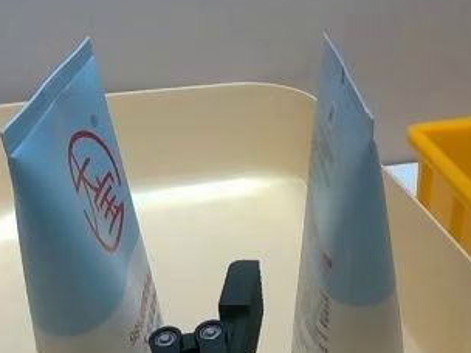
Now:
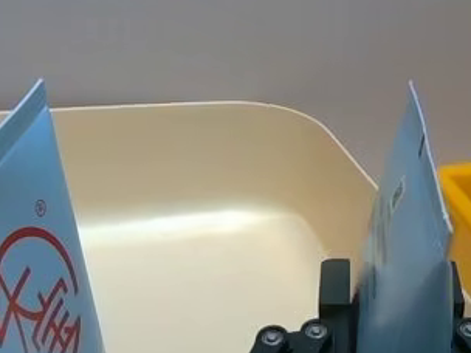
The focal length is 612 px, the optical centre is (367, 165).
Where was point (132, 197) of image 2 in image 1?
[156, 170]
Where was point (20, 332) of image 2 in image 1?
[87, 193]
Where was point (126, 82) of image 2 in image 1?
[145, 72]
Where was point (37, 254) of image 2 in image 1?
[94, 151]
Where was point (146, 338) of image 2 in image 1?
[174, 278]
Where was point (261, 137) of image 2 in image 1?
[262, 112]
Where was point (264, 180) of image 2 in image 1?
[267, 150]
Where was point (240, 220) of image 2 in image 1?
[250, 186]
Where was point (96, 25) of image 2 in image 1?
[118, 24]
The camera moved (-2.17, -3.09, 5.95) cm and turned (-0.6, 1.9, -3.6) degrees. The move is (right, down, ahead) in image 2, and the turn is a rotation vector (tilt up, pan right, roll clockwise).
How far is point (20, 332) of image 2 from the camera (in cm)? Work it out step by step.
Same point in image 1: (87, 193)
Lens distortion: small
Without the rotation = (87, 193) rotated by (0.6, -1.9, 3.6) degrees = (61, 168)
Disparity in y = 168 - 332 = -164 px
Pixels from centre = 168 - 165 = 3 px
Depth = (focal length · move down - pixels from centre · move ahead) / disparity = (612 · (-3.09) - 3 · 5.95) / (-164) = (-1891.08 - 17.85) / (-164) = -1908.93 / (-164) = 11.6 cm
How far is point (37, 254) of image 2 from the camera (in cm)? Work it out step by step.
Same point in image 1: (94, 151)
Lens distortion: small
Without the rotation = (94, 151) rotated by (0.6, -1.9, 3.6) degrees = (71, 126)
Disparity in y = 126 - 254 = -128 px
Pixels from centre = 126 - 165 = -39 px
Depth = (focal length · move down - pixels from centre · move ahead) / disparity = (612 · (-3.09) - (-39) · 5.95) / (-128) = (-1891.08 - (-232.05)) / (-128) = -1659.03 / (-128) = 13.0 cm
